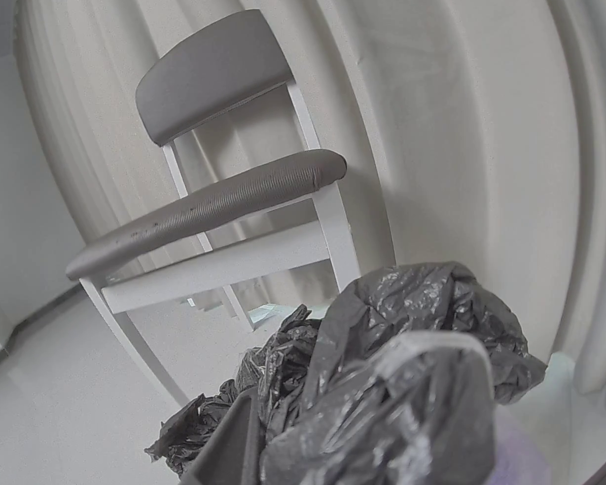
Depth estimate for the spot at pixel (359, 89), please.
11 in
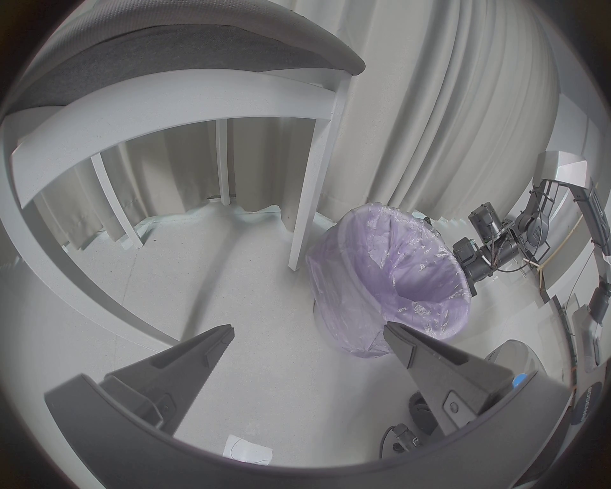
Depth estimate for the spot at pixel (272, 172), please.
19 in
